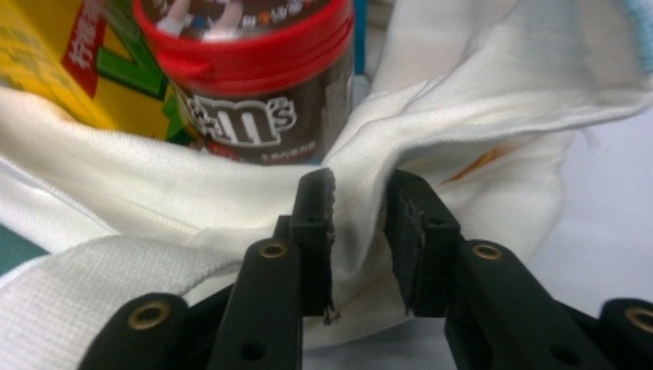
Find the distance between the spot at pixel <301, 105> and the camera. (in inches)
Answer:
It's 4.0 in away.
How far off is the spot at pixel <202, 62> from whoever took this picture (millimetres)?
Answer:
Estimated at 86 mm.
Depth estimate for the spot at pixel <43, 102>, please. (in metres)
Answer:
The depth is 0.103 m.
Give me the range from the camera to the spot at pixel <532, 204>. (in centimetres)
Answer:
Estimated at 8.9 cm.
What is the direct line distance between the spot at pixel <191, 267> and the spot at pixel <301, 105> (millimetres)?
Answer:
55 mm
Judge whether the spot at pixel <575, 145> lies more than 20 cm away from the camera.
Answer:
No
